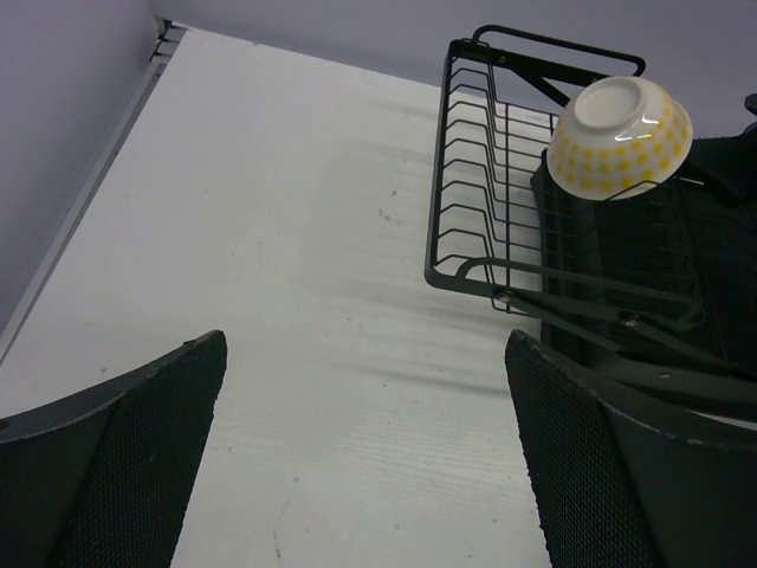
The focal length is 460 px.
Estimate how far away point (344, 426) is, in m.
0.414
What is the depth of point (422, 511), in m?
0.392
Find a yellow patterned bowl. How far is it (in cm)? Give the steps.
Pixel: (621, 139)
Opposite edges: (573, 99), (657, 183)
Apparent size = √((657 - 573)² + (183 - 99)²) = 119 px
Physical size ≈ 10.2 cm
Distance = focal length × physical size / apparent size = 460 × 10.2 / 119 = 39.4 cm
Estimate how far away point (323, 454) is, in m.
0.400
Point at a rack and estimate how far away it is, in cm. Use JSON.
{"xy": [623, 245], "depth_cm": 52.3}
